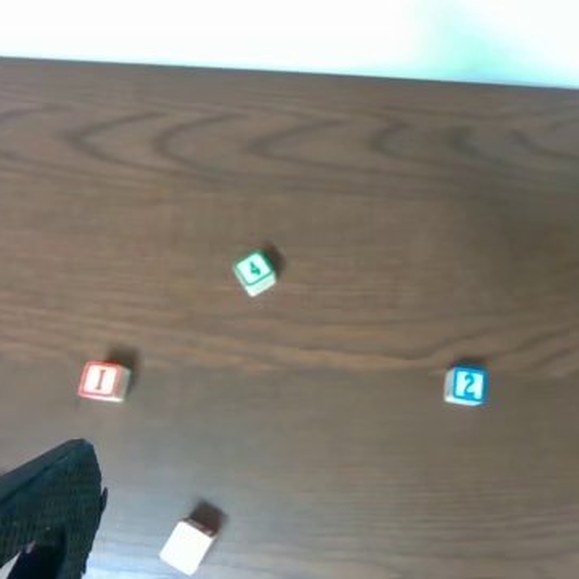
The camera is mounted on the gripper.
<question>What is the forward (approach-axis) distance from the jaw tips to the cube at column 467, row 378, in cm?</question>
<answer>about 33.4cm</answer>
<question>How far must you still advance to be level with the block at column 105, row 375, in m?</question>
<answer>about 0.316m</answer>
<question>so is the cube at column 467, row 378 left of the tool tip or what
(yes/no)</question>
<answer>no</answer>
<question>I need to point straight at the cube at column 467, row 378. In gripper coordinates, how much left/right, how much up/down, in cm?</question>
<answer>11.0cm to the right / 20.7cm down</answer>
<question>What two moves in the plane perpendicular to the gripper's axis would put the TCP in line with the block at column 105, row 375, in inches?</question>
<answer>8.5in to the left / 7.6in down</answer>
